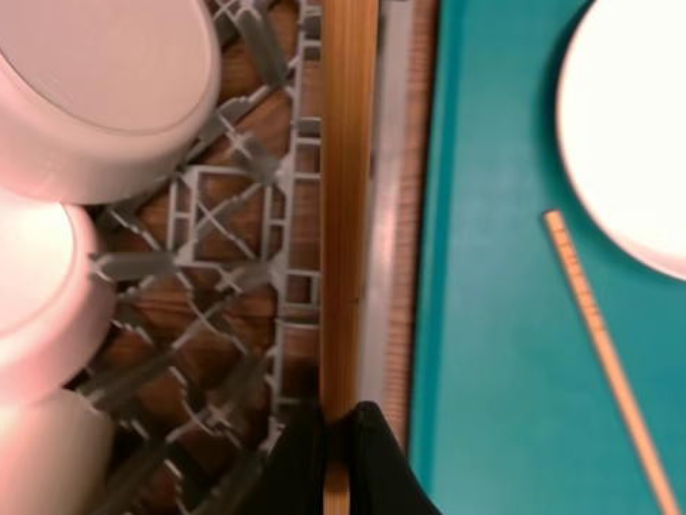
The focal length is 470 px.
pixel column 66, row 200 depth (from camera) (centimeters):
19.4
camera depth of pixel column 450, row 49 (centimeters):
26.2
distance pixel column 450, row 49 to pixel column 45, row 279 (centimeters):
23.4
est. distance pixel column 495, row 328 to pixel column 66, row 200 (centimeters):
22.7
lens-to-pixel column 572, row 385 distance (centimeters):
27.0
